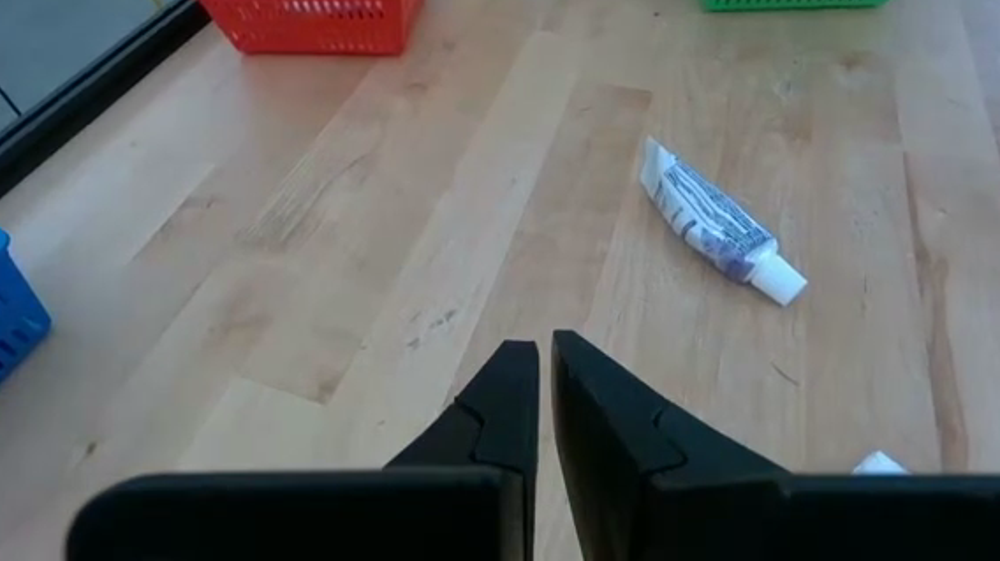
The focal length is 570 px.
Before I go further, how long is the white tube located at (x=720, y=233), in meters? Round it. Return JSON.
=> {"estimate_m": 0.09}
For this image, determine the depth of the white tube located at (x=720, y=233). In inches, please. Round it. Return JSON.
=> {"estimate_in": 10}
